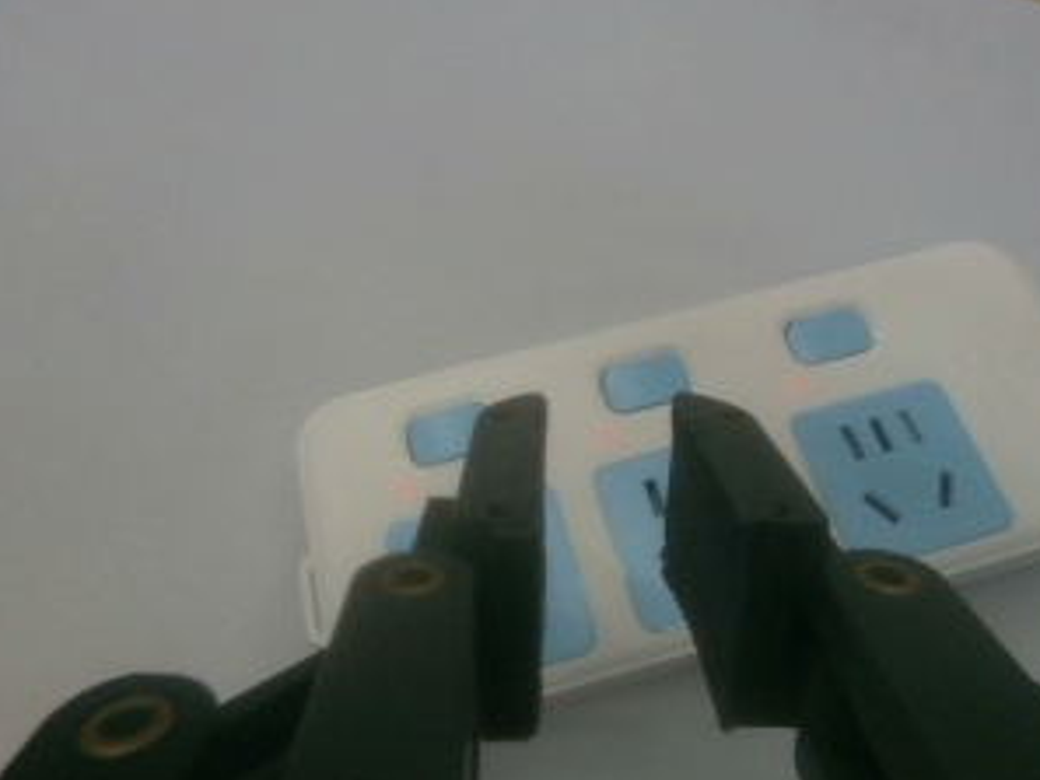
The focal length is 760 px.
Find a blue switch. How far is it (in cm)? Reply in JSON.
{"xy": [642, 379], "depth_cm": 16.2}
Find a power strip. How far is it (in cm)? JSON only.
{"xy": [901, 362], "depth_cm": 16.2}
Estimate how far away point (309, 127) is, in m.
0.237
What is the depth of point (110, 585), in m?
0.176
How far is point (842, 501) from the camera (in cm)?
14.8
